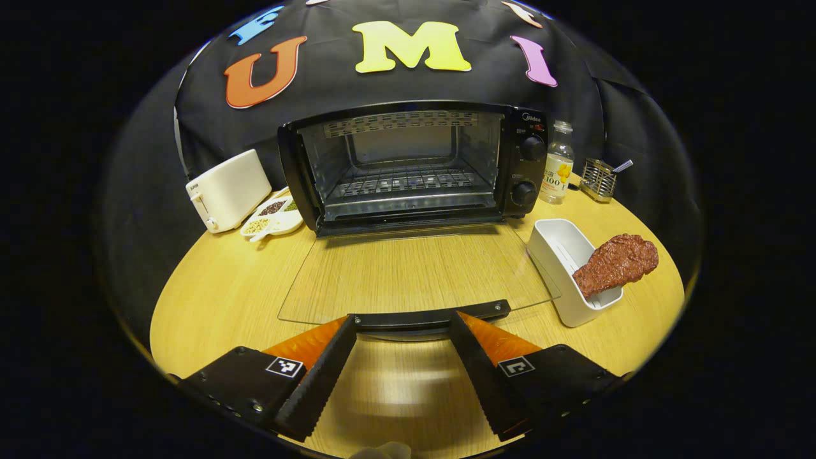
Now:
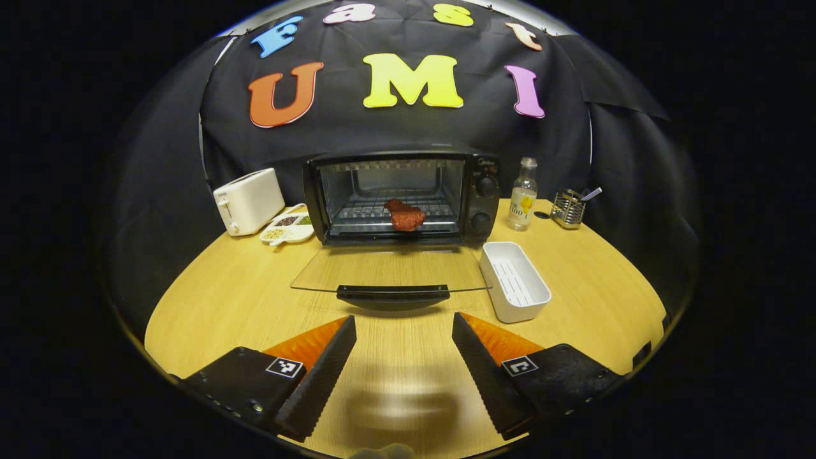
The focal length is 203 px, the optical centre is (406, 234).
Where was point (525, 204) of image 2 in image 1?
[563, 172]
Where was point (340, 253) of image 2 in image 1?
[340, 244]
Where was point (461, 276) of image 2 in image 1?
[508, 266]
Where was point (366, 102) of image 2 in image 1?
[358, 67]
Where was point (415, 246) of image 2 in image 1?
[438, 228]
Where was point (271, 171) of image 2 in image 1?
[252, 152]
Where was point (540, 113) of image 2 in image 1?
[553, 82]
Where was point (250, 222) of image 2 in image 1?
[229, 214]
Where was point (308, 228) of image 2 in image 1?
[296, 214]
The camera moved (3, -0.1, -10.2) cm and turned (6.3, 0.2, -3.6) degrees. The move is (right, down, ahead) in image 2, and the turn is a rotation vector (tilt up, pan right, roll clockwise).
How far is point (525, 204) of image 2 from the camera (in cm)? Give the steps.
Match in image 1: (563, 172)
Lens distortion: too large to triangulate
Estimated depth: about 39.5 cm
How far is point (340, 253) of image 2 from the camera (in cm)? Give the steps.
Match in image 1: (340, 244)
Lens distortion: small
Without the rotation = (340, 244) rotated by (-6.3, -0.2, 3.6) degrees = (337, 262)
Disparity in y = 262 - 253 = 9 px, too small to triangulate
Estimated depth: about 39.5 cm
